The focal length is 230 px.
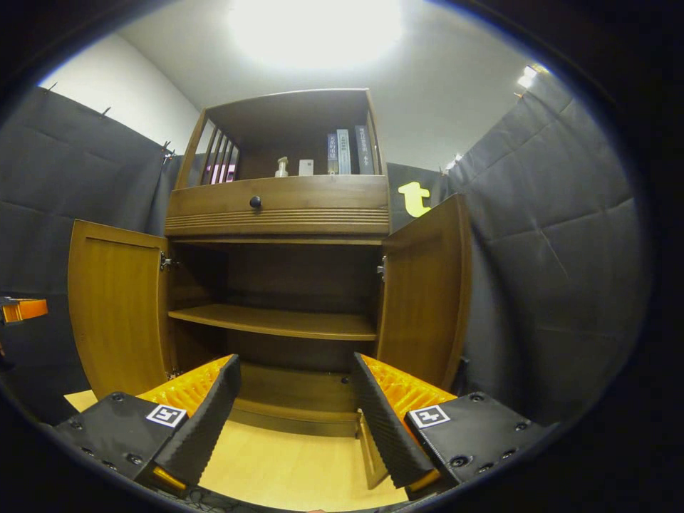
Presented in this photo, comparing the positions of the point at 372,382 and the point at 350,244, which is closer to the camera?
the point at 372,382

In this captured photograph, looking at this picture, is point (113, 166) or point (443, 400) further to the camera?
point (113, 166)

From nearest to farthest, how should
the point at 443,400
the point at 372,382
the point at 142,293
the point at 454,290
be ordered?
the point at 443,400, the point at 372,382, the point at 454,290, the point at 142,293

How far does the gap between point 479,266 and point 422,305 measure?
0.90 meters

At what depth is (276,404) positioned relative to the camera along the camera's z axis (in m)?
0.52

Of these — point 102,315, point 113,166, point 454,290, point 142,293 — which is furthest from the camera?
point 113,166

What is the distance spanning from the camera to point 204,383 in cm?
8.6

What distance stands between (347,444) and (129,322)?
25.40 inches

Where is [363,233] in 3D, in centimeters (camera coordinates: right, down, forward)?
(4.3, -5.3, 47.2)

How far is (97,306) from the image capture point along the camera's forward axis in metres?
0.26

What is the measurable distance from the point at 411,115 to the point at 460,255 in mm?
1692

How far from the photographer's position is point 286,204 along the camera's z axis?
480mm

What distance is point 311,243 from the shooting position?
476mm

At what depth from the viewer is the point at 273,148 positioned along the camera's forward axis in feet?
2.85

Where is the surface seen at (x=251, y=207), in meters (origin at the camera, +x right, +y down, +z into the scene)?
(-0.191, -0.126, 0.479)

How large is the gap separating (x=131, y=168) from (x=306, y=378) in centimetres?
139.3

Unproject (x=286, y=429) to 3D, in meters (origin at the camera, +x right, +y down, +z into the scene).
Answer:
(-0.125, 0.544, 0.473)

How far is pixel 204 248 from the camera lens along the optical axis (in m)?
0.63

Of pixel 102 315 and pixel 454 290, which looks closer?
pixel 454 290

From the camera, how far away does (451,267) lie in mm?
197

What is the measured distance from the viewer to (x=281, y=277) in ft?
2.58

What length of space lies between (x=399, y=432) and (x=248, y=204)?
0.52 m

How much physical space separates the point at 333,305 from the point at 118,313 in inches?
25.30
